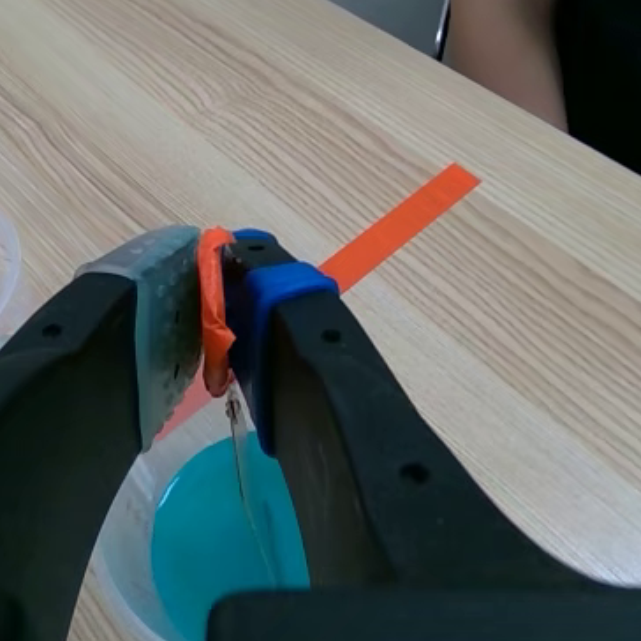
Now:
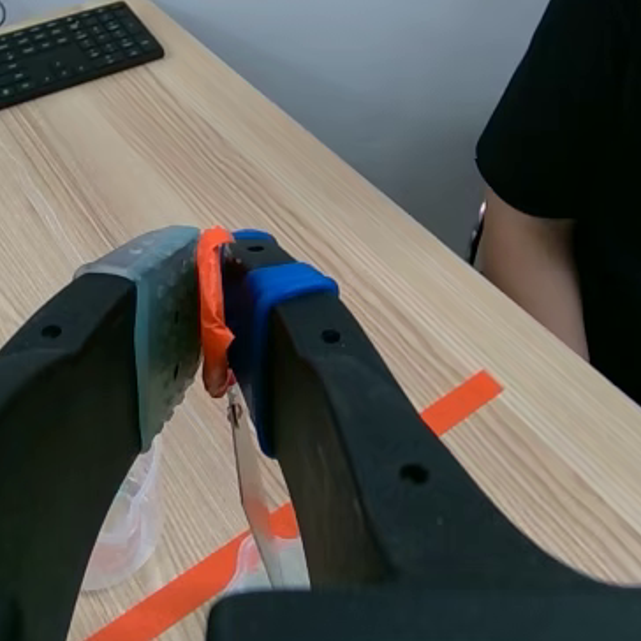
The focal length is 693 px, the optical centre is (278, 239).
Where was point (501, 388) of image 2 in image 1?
[478, 180]
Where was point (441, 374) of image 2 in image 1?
[403, 173]
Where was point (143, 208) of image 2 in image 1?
[27, 42]
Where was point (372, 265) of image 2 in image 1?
[309, 68]
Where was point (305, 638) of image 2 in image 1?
on the gripper
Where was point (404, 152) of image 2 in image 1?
out of view
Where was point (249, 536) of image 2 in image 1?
hidden
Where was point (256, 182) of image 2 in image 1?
out of view
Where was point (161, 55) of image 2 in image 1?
out of view
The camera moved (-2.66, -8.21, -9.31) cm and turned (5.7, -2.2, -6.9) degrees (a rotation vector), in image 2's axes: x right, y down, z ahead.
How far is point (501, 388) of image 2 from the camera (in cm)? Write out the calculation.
Match in image 1: (478, 180)
Lens distortion: small
With the camera's turn undone = (478, 180) rotated by (-5.7, 2.2, 6.9) degrees = (508, 275)
Disparity in y = 275 − 388 = -113 px
Pixels from centre = 275 − 239 = 36 px
Depth = (focal length × move down − pixels from centre × move ahead) / disparity = (693 × (-8.21) − 36 × (-9.31)) / (-113) = (-5689.53 − (-335.16)) / (-113) = -5354.37 / (-113) = 47.4 cm
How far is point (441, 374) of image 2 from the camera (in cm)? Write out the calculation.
Match in image 1: (403, 173)
Lens distortion: small
With the camera's turn undone = (403, 173) rotated by (-5.7, 2.2, 6.9) degrees = (433, 259)
Disparity in y = 259 − 374 = -115 px
Pixels from centre = 259 − 239 = 20 px
Depth = (focal length × move down − pixels from centre × move ahead) / disparity = (693 × (-8.21) − 20 × (-9.31)) / (-115) = (-5689.53 − (-186.2)) / (-115) = -5503.33 / (-115) = 47.9 cm
